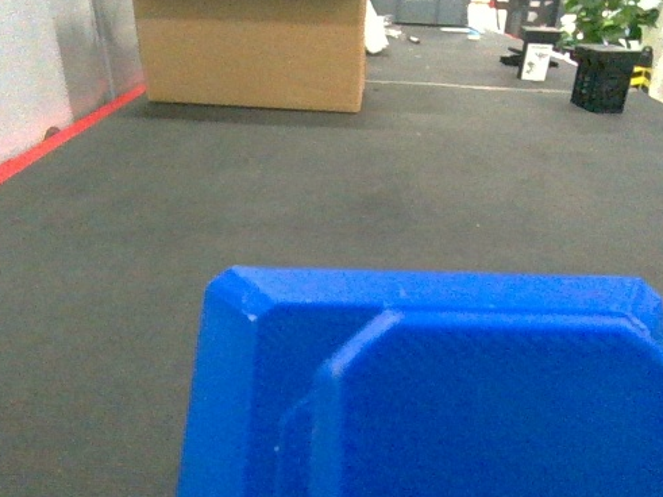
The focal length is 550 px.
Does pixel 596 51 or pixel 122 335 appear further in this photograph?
pixel 596 51

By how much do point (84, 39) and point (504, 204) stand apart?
34.85 inches

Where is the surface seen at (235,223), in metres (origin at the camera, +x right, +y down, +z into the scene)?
(-0.118, -0.030, 0.680)

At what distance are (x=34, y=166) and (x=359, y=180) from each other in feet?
1.61

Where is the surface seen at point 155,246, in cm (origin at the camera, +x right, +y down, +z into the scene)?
(-19.8, -0.2, 62.2)

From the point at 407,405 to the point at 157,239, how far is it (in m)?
0.62

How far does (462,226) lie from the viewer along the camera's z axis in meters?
0.69

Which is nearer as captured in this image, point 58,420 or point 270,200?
point 58,420

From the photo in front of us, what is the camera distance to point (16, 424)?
0.38 m

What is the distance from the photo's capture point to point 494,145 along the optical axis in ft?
3.35

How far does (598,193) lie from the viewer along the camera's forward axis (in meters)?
0.81

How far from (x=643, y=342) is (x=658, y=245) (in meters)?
0.70

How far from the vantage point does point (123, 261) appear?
590mm

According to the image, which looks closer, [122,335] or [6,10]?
[122,335]

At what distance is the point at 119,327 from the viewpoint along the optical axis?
0.48 meters

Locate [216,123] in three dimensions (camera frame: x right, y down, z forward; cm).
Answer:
(-22.2, -24.1, 108.0)

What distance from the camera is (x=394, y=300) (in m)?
0.07

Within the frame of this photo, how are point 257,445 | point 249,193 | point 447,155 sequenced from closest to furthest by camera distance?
1. point 257,445
2. point 249,193
3. point 447,155

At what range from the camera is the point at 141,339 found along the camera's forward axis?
18.31 inches

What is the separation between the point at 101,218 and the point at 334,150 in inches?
16.30

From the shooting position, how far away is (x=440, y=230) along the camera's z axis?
2.227 ft

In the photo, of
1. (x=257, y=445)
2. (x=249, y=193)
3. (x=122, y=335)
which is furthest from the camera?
(x=249, y=193)

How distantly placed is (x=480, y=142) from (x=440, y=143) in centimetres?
7.9
